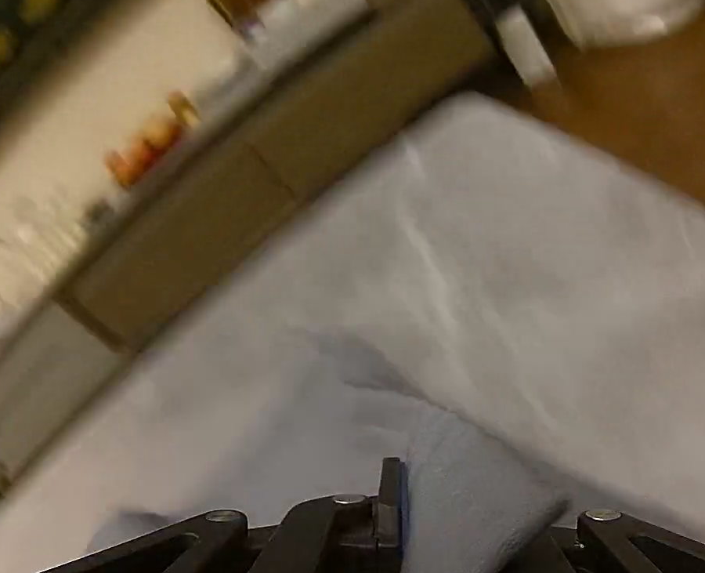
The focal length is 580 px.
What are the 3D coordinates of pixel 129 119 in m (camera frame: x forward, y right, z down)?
(1.493, -0.615, -0.466)

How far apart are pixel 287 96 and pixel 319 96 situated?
6.8 centimetres

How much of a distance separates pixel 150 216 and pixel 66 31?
0.579 m

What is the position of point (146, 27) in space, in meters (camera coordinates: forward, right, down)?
(1.410, -0.562, -0.701)

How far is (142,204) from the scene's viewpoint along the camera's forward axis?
49.68 inches

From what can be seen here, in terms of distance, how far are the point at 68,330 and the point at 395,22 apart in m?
1.050

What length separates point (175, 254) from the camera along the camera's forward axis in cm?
131.0

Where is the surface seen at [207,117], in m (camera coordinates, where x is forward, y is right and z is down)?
(1.287, -0.335, -0.391)

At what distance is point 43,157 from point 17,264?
325 millimetres

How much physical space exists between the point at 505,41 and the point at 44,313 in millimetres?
1331

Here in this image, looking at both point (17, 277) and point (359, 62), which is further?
point (17, 277)

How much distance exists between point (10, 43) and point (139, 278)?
0.736 metres

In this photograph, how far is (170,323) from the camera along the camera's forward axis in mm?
1365

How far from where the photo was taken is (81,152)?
4.882 feet

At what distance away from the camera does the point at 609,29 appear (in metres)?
1.390

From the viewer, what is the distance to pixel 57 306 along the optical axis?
1.308 m

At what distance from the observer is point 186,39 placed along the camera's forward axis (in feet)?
4.766

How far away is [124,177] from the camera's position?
4.437 feet

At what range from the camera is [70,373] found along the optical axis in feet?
4.535
